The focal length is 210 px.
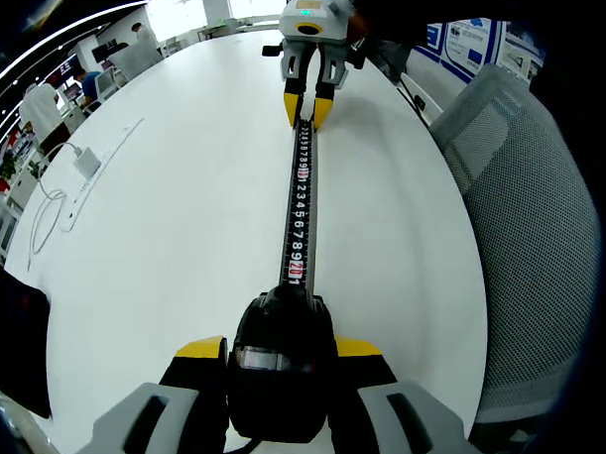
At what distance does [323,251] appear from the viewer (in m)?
0.18

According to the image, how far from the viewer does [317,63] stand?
1.442 feet

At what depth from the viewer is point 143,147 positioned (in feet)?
0.86

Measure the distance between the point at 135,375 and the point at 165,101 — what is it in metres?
0.54

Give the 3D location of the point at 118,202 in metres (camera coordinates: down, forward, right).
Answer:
(-0.037, 0.203, -0.248)

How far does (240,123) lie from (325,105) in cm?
12.8

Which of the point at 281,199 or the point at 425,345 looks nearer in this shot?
the point at 425,345

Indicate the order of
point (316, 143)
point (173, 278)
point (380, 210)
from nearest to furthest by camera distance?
point (173, 278), point (380, 210), point (316, 143)

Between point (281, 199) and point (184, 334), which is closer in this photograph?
point (184, 334)

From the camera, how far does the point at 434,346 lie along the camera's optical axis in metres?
0.14

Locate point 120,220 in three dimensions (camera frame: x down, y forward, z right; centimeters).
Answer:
(-1.1, 18.9, -22.5)

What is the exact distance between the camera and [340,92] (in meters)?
0.34

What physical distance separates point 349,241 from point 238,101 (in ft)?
1.02

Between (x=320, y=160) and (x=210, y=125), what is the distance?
0.606 ft

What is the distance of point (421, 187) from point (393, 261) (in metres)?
0.11

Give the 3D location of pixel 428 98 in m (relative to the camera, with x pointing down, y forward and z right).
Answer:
(-0.380, 0.454, 0.380)

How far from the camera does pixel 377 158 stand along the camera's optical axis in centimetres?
24.1

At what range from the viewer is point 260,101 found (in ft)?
1.02

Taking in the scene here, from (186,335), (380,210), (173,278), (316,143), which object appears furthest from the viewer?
(316,143)

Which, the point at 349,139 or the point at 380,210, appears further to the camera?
the point at 349,139

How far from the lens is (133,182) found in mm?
220

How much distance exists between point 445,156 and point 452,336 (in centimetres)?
28.9

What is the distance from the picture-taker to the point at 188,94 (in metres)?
0.36
